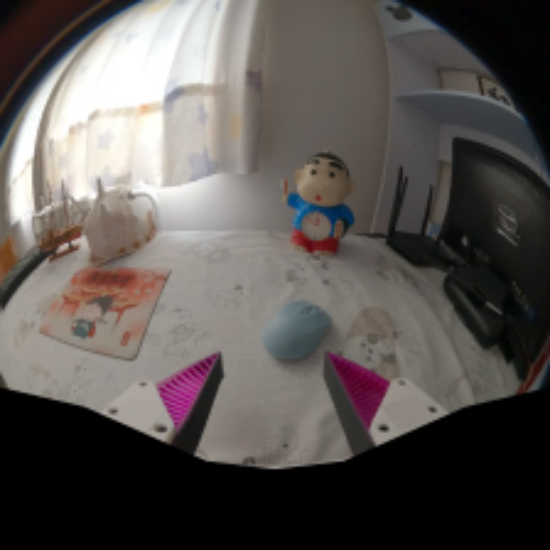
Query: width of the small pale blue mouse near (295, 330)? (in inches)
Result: 3.1
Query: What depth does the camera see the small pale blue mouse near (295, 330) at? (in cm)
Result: 23.1
